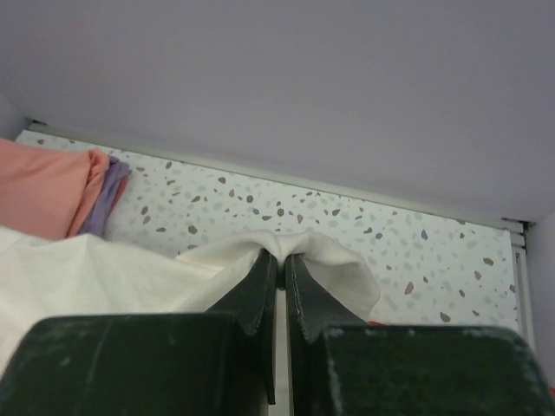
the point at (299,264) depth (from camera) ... 118 millimetres
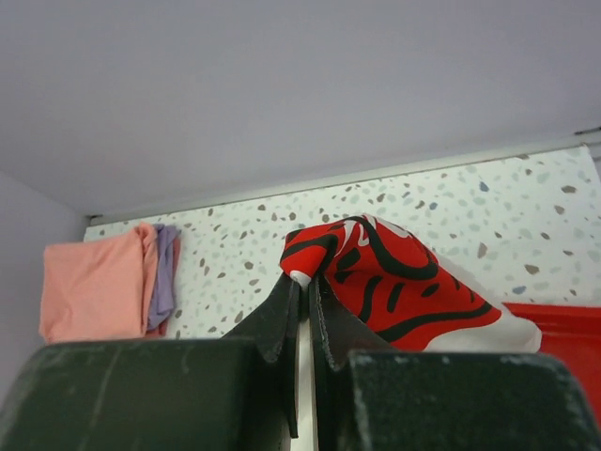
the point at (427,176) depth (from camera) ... 680 millimetres
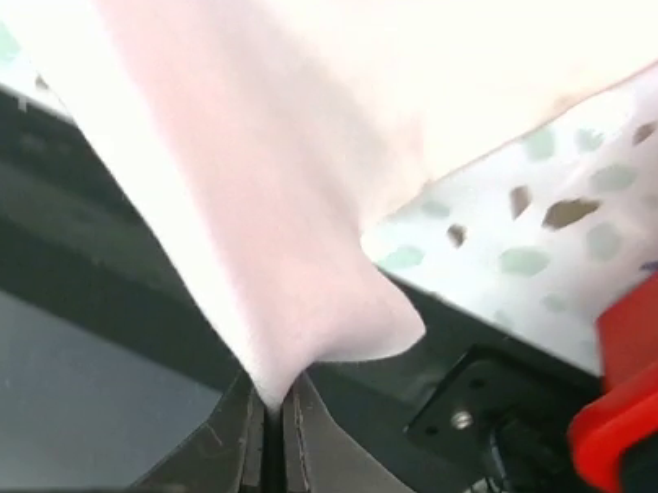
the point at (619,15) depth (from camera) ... 221 millimetres
